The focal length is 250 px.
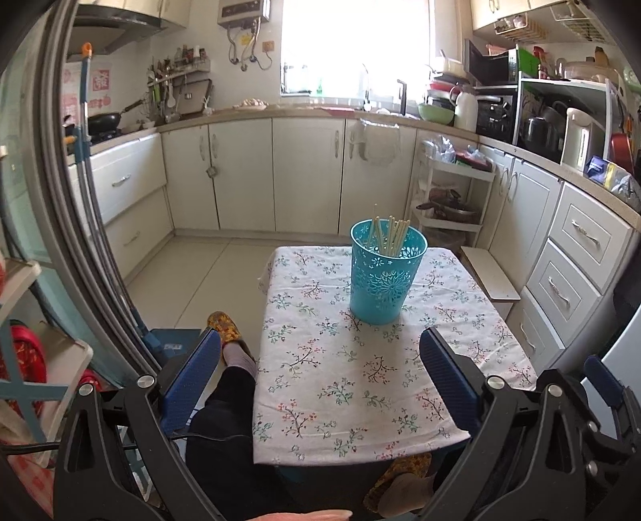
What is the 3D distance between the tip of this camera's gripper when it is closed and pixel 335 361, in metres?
0.270

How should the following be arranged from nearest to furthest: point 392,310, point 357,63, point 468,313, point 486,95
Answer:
point 392,310 < point 468,313 < point 486,95 < point 357,63

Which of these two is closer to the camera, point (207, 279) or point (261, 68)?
point (207, 279)

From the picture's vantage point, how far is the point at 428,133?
41.46 inches

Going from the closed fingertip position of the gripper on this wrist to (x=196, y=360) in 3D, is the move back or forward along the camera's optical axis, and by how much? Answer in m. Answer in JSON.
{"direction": "back", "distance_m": 0.047}

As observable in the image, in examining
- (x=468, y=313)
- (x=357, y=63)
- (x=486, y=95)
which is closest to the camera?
(x=468, y=313)

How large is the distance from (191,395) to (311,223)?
4.465 feet

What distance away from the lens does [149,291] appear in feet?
3.499

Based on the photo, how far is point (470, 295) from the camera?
49.8cm

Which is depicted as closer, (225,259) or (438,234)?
(438,234)

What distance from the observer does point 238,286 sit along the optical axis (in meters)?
1.156

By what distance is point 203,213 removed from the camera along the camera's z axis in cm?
140.6

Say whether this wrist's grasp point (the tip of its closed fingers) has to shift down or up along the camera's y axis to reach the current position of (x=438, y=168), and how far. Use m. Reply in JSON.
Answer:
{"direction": "up", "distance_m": 0.431}

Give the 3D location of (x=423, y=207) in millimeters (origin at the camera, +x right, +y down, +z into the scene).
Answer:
(444, -226, 970)

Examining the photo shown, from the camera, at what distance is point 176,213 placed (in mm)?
1411

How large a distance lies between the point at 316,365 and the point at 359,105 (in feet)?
5.577

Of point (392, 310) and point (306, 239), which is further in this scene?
point (306, 239)

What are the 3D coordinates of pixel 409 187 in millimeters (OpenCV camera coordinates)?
(488, -393, 1228)

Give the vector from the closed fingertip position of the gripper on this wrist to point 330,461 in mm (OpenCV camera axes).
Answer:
(14, 212, 98)

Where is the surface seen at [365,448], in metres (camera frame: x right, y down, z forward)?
(0.059, 0.240, 0.243)

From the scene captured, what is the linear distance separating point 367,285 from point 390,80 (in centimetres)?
167.4

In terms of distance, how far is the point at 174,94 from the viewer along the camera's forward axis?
127.6 centimetres

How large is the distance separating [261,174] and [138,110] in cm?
133.0

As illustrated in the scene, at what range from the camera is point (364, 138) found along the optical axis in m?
1.021

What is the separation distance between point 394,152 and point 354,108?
0.630 meters

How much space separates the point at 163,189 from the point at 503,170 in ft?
6.176

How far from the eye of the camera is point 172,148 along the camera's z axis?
116.2cm
